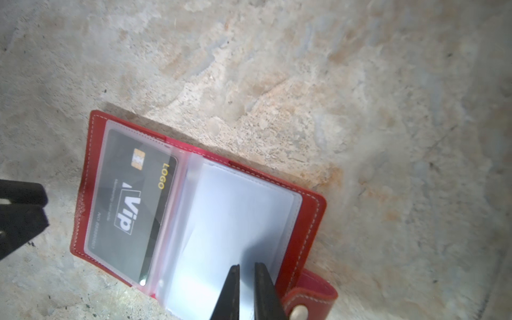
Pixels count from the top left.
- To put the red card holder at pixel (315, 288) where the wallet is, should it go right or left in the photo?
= left
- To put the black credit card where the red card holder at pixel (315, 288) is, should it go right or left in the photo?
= right
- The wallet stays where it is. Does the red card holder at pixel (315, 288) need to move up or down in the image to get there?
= up
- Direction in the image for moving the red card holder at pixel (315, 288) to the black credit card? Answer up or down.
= up
